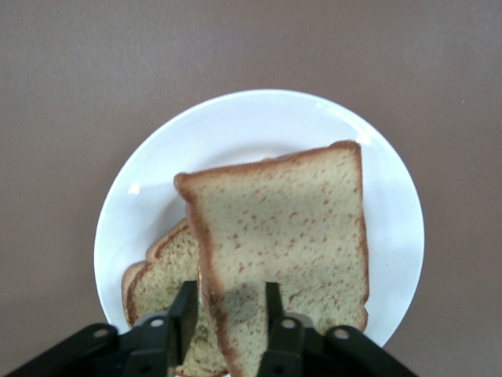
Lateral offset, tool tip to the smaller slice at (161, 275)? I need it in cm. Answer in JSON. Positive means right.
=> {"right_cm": -4.7}
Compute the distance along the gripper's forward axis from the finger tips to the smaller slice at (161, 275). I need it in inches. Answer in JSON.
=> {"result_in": 1.2}
